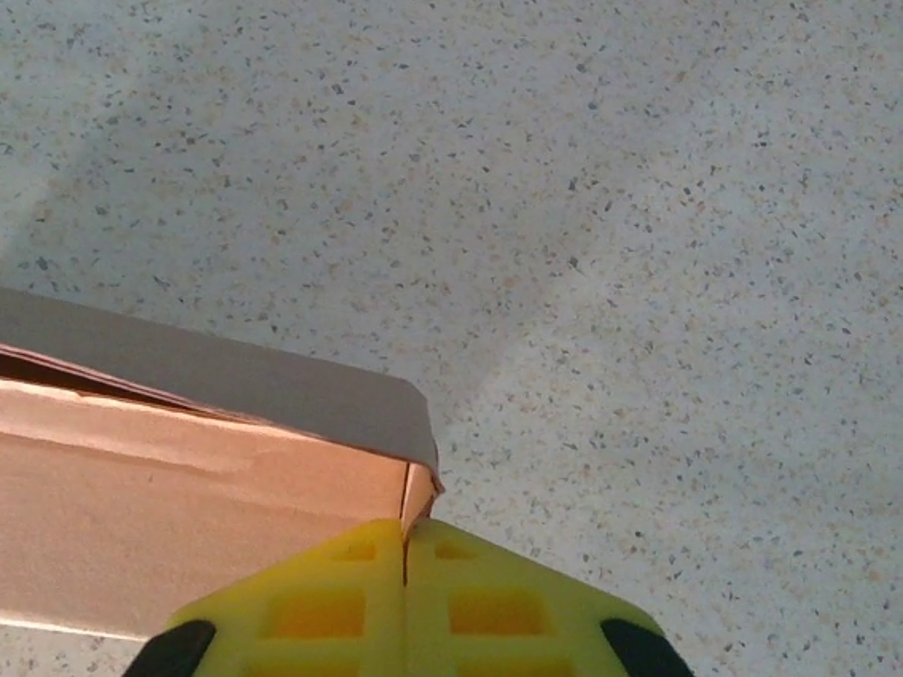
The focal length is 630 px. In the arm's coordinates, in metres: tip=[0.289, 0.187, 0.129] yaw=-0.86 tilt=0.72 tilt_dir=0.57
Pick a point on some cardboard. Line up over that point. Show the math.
Cardboard: at (94, 467)
Where the gripper would land: (361, 515)
Error right in the image ≈ -0.052 m
Error up in the image ≈ 0.013 m
Image right, in the arm's axes = (cos(yaw), sin(yaw)) = (cos(-0.86), sin(-0.86)) = (0.652, -0.758)
Image up, in the arm's axes = (-sin(yaw), cos(yaw)) = (0.758, 0.652)
Move = error right · image right + error up · image up = -0.052 · (0.652, -0.758) + 0.013 · (0.758, 0.652) = (-0.024, 0.048) m
Target = tip + move = (0.289, 0.187) + (-0.024, 0.048) = (0.265, 0.235) m
Distance to move = √((-0.024)² + 0.048²) = 0.054 m
Lined up to begin with (within 0.02 m)? 0.054 ≥ 0.02, so no
